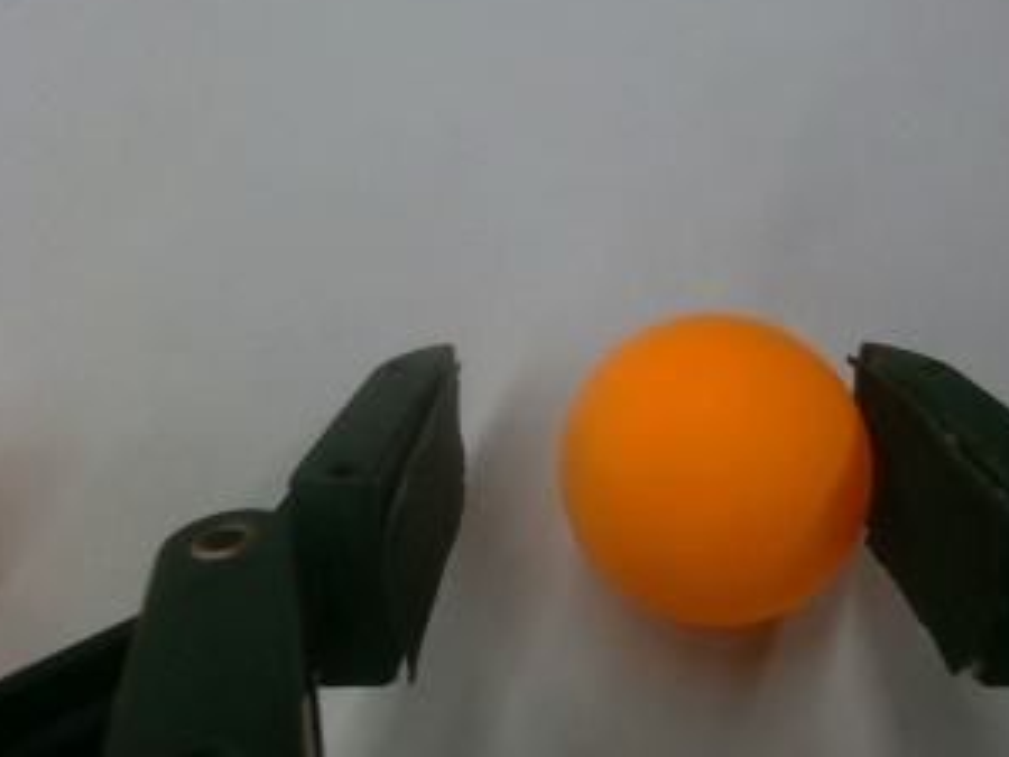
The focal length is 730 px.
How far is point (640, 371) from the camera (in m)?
0.087
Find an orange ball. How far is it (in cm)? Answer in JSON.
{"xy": [718, 465], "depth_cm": 8.0}
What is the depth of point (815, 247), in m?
0.151
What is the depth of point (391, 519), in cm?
6.9
